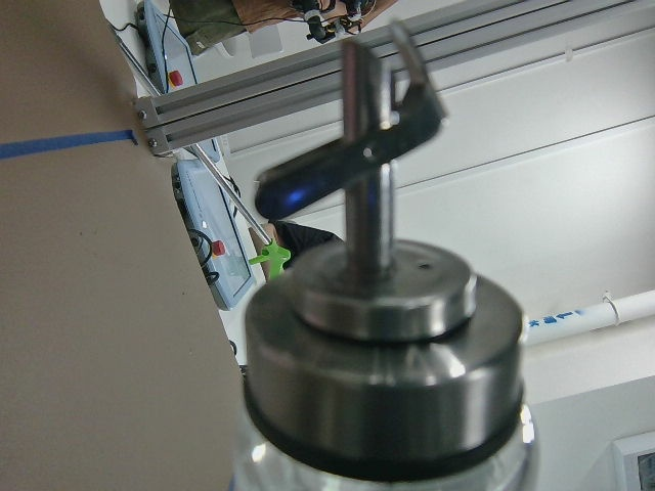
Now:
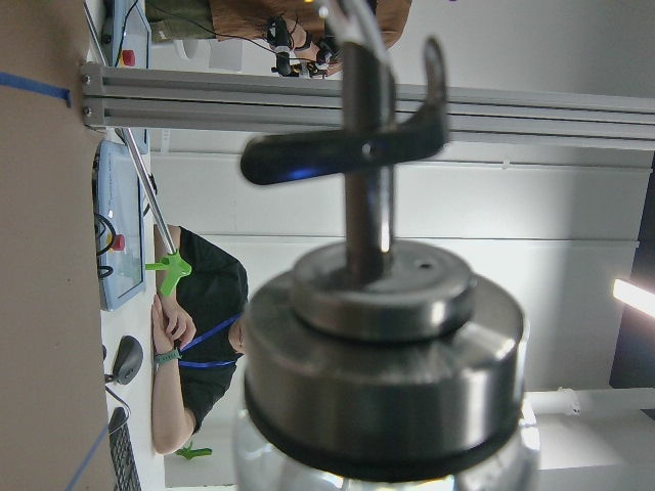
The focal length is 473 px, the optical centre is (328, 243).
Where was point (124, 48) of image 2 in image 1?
[169, 71]
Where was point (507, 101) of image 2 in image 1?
out of view
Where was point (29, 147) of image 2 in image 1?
[115, 191]
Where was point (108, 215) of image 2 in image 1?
[203, 226]
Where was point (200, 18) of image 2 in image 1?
[227, 16]
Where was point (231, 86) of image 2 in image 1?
[266, 75]
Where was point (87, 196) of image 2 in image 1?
[177, 218]
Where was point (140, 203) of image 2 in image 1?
[228, 207]
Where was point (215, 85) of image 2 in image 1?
[252, 79]
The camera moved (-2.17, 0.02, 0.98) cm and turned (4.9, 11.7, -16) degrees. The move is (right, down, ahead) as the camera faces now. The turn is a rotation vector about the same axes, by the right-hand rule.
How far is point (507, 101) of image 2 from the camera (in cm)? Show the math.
Same point in image 1: out of view, so can't triangulate
Depth by eye ~ 55.0 cm
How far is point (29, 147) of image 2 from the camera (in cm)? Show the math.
Same point in image 1: (115, 191)
Lens distortion: small
Corrected for the turn = (115, 191) rotated by (-4.9, -11.7, 16) degrees = (11, 150)
Disparity in x = 11 - 29 = -18 px
Pixels from centre = 11 - 328 = -317 px
Depth = (focal length * move right - pixels from centre * move ahead) / disparity = (473 * (-2.17) - (-317) * 0.98) / (-18) = (-1026.41 - (-310.66)) / (-18) = -715.75 / (-18) = 39.8 cm
